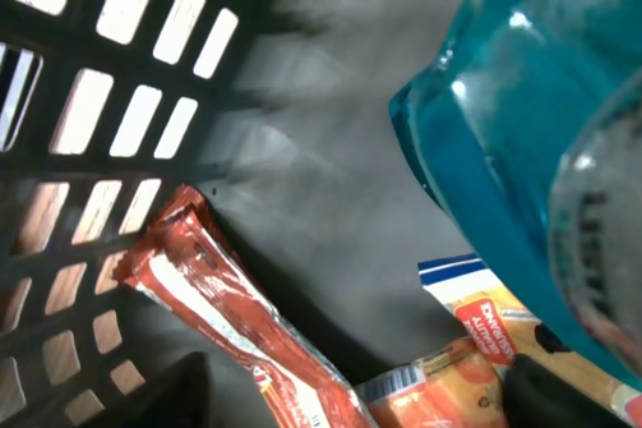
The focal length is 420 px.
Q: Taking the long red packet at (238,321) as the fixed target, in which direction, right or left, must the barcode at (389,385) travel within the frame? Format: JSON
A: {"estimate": "left"}
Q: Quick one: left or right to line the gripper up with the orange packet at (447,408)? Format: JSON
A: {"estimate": "right"}
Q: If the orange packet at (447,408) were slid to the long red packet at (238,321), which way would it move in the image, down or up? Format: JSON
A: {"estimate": "up"}
